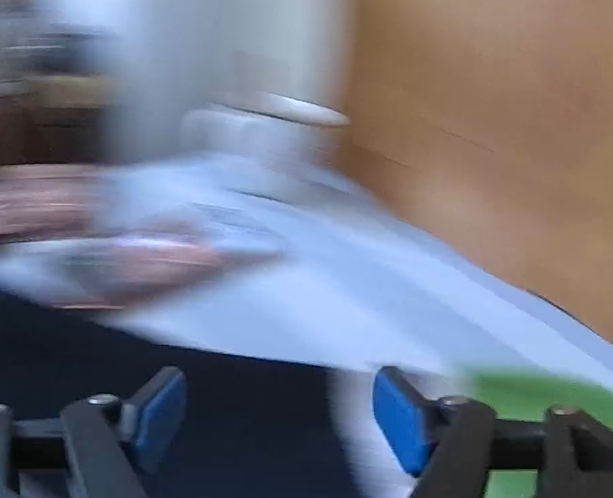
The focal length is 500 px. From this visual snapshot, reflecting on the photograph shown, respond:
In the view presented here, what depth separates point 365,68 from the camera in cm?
46.6

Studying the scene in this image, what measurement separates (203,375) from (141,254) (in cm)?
12.5

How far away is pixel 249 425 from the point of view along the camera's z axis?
0.235m

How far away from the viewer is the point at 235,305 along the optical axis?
32.3cm

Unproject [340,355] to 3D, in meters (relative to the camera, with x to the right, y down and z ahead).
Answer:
(0.020, 0.063, 0.295)

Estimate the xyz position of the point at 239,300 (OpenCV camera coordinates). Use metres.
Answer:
(-0.044, 0.034, 0.330)

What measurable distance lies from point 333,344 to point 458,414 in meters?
0.220

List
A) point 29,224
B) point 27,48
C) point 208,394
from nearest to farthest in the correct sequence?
point 208,394, point 29,224, point 27,48

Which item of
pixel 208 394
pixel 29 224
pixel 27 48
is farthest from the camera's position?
pixel 27 48

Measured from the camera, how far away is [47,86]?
552 millimetres

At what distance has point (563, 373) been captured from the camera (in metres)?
0.297

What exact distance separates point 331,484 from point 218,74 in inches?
23.58

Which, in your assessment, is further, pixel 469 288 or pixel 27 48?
pixel 27 48

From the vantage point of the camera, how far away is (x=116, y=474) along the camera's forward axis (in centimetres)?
6.4

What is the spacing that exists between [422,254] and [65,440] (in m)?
0.361

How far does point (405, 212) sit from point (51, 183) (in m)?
0.335

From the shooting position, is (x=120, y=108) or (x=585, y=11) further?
(x=120, y=108)

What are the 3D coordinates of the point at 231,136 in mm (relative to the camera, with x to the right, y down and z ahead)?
(-66, -100, 436)

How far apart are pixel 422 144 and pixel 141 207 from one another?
0.255 m

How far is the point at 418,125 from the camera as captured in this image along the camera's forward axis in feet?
1.439

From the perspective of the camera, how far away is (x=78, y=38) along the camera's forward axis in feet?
1.848

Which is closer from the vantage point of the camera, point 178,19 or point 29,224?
point 29,224

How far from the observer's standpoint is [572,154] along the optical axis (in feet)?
1.090
